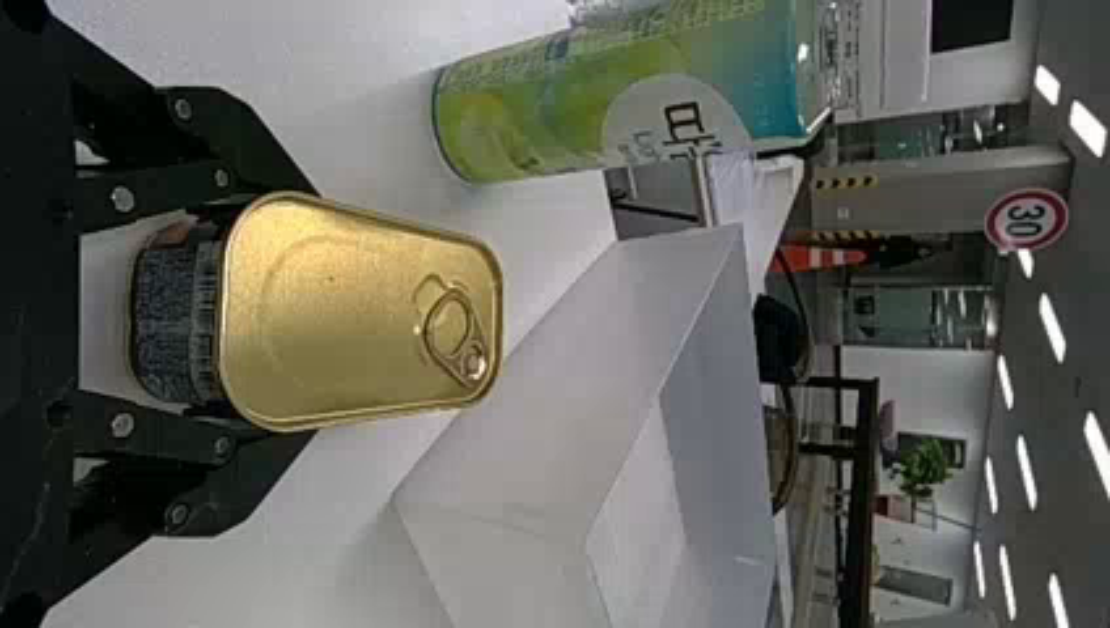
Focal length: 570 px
Planning a pinch grasp on the gold tin: how wide is it? Use a full sentence.
=> The true width of the gold tin is 5.5 cm.
Checking: how far is the gold tin from my camera right now? Use a full sentence.
=> Looking through the camera, the gold tin is about 14.9 cm away.
